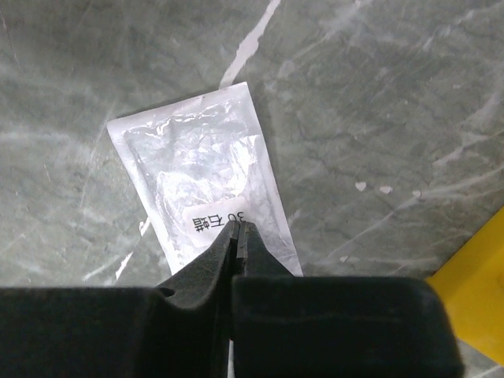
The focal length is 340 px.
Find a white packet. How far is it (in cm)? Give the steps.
Position in the image: (189, 145)
Edges: (148, 214), (273, 178)
Span in the image = √((273 − 148)² + (214 − 178)²) = 130 px
True span ≈ 5.9 cm
Distance = focal length × true span ÷ span in the image = 340 × 5.9 ÷ 130 = 15.4 cm
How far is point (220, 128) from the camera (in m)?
0.140
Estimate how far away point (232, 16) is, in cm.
12.6
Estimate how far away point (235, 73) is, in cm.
13.3
